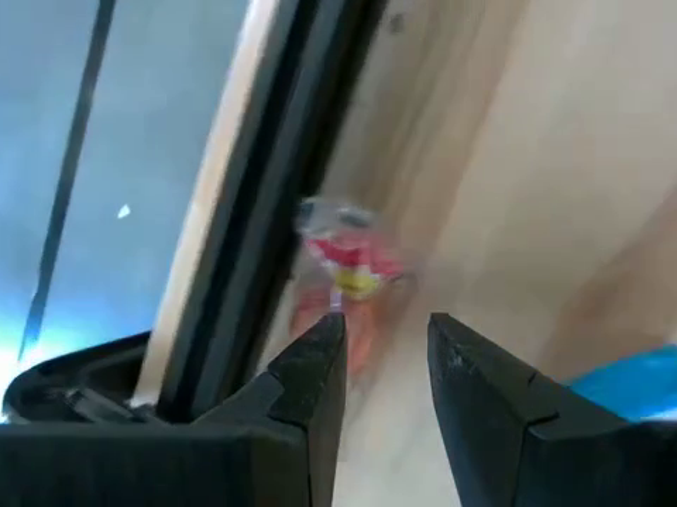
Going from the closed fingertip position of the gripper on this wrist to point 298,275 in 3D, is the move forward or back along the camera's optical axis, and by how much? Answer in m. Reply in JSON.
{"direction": "forward", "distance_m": 0.030}

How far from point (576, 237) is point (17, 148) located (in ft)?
6.697

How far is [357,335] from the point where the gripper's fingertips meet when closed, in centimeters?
2.4

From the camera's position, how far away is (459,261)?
0.119 m

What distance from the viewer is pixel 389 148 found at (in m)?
0.125

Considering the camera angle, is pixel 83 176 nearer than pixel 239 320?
No

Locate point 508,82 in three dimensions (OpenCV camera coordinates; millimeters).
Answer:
(42, -42, 111)

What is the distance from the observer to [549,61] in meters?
0.107

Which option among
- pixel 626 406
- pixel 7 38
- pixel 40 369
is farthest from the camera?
pixel 7 38

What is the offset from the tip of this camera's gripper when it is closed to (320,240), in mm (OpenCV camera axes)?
(-17, -23, 12)

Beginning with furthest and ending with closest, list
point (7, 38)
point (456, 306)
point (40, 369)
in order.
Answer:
point (7, 38), point (40, 369), point (456, 306)

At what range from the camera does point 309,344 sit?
8.4 cm

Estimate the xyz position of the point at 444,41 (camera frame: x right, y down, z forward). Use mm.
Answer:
(28, -55, 117)

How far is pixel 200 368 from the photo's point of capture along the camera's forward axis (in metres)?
0.136

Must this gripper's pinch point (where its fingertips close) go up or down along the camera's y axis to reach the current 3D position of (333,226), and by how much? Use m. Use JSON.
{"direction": "up", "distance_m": 0.027}

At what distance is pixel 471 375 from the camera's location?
0.076 meters

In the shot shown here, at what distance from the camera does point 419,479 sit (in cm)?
12.7

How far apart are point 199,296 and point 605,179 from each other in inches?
4.36

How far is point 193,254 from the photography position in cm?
15.2

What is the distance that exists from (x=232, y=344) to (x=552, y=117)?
0.105 metres

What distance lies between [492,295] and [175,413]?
9.9 centimetres

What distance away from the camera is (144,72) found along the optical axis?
54.14 inches

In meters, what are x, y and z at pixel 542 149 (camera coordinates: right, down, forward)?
(0.049, -0.025, 0.109)

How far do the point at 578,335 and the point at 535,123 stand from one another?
52 millimetres

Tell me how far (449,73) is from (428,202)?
33 millimetres

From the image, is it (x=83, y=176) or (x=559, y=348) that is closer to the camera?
(x=559, y=348)

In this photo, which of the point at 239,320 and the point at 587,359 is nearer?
the point at 587,359
